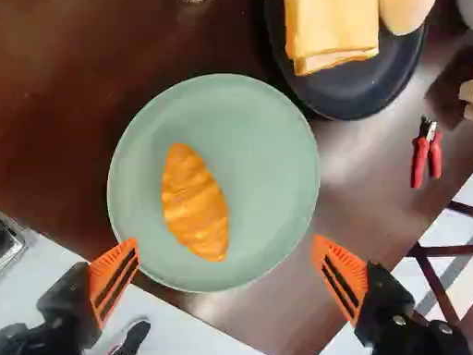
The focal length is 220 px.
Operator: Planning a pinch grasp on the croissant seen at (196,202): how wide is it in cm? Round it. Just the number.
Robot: 7
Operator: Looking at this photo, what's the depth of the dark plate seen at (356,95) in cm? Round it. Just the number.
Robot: 29
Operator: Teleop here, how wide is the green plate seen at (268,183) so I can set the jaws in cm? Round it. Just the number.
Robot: 25
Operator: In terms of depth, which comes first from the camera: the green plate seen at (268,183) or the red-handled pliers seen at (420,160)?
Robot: green plate
